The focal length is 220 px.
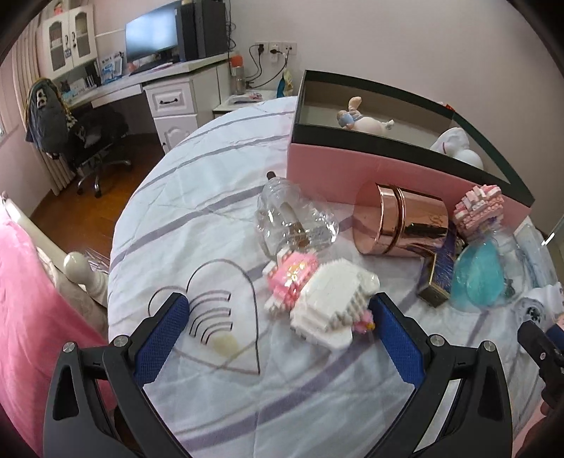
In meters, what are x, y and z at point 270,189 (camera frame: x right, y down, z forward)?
(-0.004, -0.030, 0.153)

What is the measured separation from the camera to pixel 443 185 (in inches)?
4.99

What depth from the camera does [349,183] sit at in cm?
14.6

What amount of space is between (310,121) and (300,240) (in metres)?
0.193

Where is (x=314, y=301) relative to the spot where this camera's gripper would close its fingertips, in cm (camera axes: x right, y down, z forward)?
(1.6, -0.5, -4.2)

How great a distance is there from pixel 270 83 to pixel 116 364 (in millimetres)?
1470

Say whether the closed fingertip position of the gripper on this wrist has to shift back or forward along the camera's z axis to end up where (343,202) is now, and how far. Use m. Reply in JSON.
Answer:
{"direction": "forward", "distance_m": 0.028}

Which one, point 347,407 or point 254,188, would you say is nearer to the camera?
point 347,407

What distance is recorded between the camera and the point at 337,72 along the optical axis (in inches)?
39.29

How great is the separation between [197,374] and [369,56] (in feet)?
4.774

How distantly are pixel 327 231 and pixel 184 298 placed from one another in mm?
94

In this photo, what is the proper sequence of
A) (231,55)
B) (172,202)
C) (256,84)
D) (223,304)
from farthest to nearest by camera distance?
1. (256,84)
2. (231,55)
3. (172,202)
4. (223,304)

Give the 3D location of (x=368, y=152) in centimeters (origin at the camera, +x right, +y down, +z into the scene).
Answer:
(5.9, -5.2, 12.5)

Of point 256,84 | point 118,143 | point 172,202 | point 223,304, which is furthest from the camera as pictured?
point 118,143

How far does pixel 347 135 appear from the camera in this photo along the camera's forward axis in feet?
0.397

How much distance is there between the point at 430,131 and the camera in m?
0.279

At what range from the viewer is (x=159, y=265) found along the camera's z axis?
0.119 metres

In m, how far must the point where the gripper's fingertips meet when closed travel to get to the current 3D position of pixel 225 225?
0.052

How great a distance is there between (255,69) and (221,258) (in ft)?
4.633

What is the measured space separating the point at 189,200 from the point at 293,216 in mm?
79

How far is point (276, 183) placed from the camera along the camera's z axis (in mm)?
155

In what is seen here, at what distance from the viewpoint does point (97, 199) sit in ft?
3.931

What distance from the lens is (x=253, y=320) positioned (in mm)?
102

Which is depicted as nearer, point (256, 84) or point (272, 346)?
point (272, 346)

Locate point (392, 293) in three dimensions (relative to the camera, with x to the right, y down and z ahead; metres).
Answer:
(0.069, 0.036, 0.112)

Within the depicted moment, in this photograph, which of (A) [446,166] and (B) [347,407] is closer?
(B) [347,407]

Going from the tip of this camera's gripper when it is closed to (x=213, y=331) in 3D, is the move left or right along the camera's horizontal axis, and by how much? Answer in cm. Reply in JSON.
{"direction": "left", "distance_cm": 3.2}
